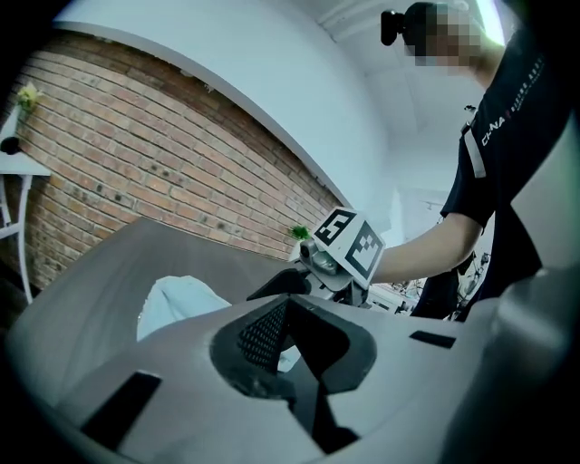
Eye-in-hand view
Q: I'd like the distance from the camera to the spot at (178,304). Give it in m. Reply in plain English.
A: Maybe 0.11 metres.
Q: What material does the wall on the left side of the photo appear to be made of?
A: Brick
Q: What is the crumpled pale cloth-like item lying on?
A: The crumpled pale item is lying on the grey tabletop.
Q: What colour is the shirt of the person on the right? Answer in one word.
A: Black
